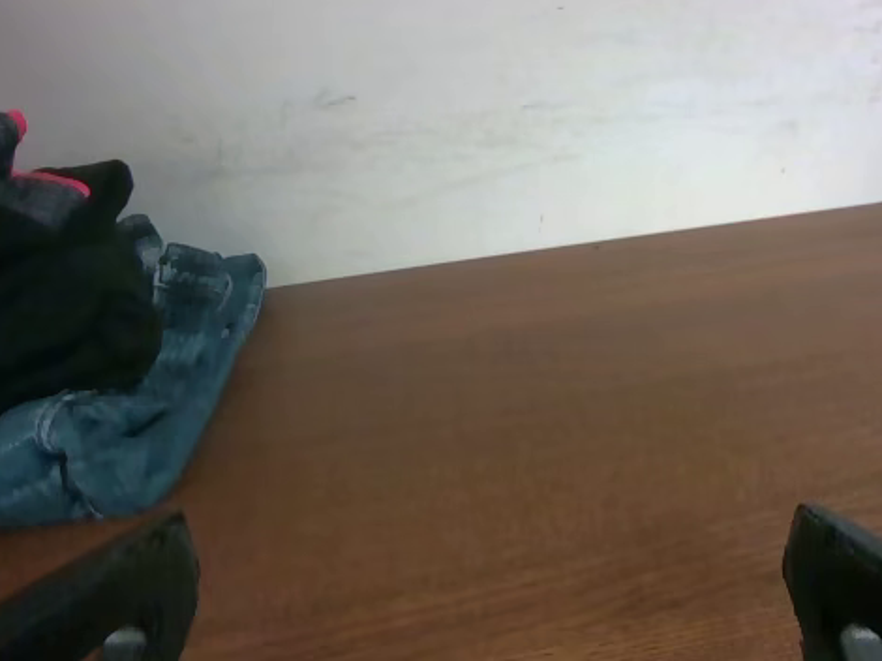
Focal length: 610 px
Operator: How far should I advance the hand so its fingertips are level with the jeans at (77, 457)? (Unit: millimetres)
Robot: 194
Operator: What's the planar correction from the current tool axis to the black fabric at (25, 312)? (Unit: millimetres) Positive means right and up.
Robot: [-271, -73]
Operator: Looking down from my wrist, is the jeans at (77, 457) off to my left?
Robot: Yes.
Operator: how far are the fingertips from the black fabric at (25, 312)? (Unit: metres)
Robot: 0.372
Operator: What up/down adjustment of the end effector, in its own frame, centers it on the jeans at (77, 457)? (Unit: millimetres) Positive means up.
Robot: -137
